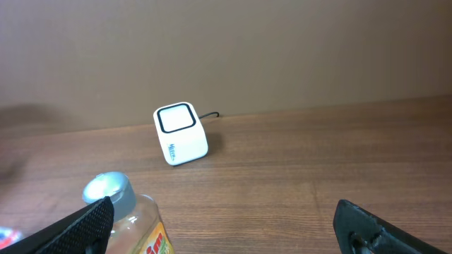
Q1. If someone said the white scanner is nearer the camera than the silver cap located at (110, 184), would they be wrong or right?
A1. Wrong

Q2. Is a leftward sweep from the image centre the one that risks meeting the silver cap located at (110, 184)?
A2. Yes

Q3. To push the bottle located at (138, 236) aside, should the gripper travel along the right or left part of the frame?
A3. Left

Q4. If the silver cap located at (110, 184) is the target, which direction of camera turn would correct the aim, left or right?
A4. Left

